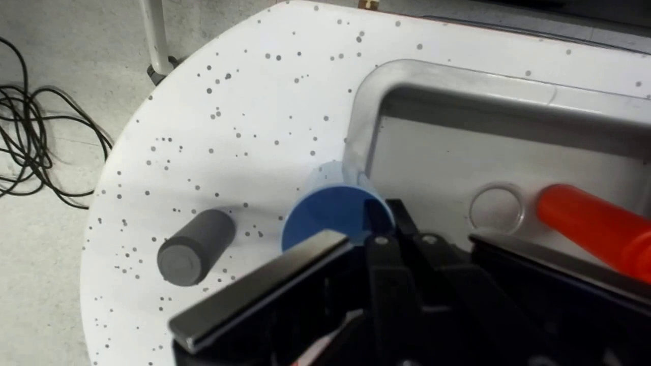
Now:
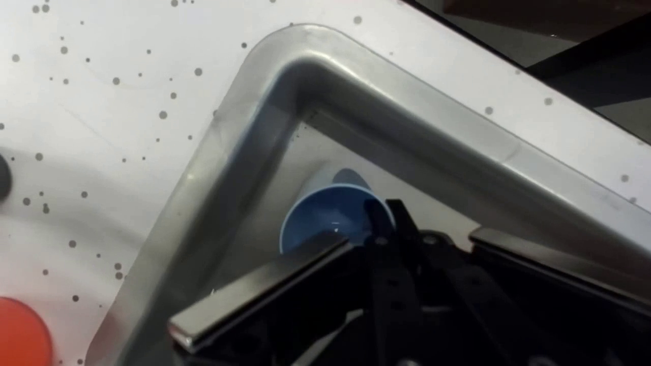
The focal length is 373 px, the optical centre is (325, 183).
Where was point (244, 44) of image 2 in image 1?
[350, 90]
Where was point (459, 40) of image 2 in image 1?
[493, 33]
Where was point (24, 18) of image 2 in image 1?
[207, 124]
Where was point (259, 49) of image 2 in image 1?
[361, 90]
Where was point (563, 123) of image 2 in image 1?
[584, 63]
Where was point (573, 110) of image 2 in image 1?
[589, 51]
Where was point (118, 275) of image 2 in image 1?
hidden
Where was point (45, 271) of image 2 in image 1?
hidden
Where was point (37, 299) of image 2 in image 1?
hidden
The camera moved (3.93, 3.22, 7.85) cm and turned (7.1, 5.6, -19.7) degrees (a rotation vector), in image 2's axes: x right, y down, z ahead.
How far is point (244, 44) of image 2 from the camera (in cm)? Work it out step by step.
Match in image 1: (350, 90)
Lens distortion: small
With the camera's turn undone = (350, 90) rotated by (-7.1, -5.6, 19.7) degrees = (335, 145)
Shift in y = 145 - 44 = 101 px
Pixels from centre = 145 - 183 = -38 px
Depth = (focal length * move down - pixels from centre * move ahead) / shift = (373 * 3.22 - (-38) * 7.85) / 101 = (1201.06 - (-298.3)) / 101 = 1499.36 / 101 = 14.8 cm
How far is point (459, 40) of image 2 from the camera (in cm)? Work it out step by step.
Match in image 1: (493, 33)
Lens distortion: small
With the camera's turn undone = (493, 33) rotated by (-7.1, -5.6, 19.7) degrees = (477, 142)
Shift in y = 142 - 40 = 102 px
Pixels from centre = 142 - 183 = -41 px
Depth = (focal length * move down - pixels from centre * move ahead) / shift = (373 * 3.22 - (-41) * 7.85) / 102 = (1201.06 - (-321.85)) / 102 = 1522.91 / 102 = 14.9 cm
